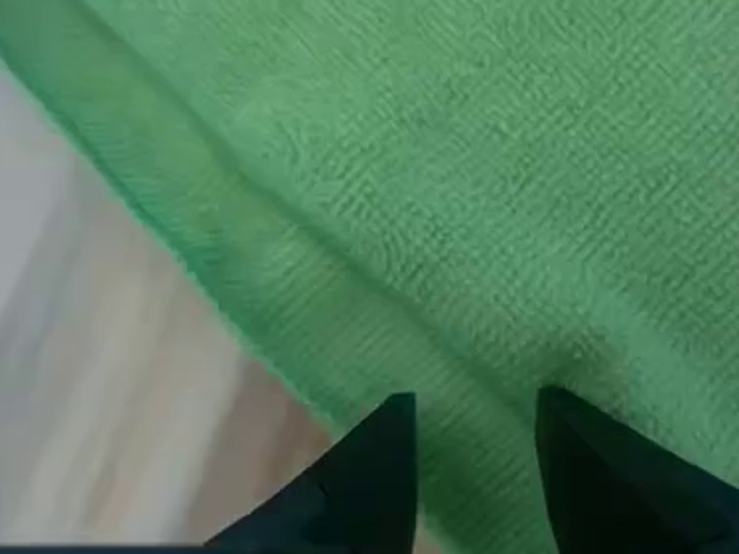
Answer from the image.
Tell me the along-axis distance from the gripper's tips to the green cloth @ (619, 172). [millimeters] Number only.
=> 22
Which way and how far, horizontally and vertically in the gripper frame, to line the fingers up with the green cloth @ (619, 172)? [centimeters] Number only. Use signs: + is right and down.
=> [2.8, -3.9]
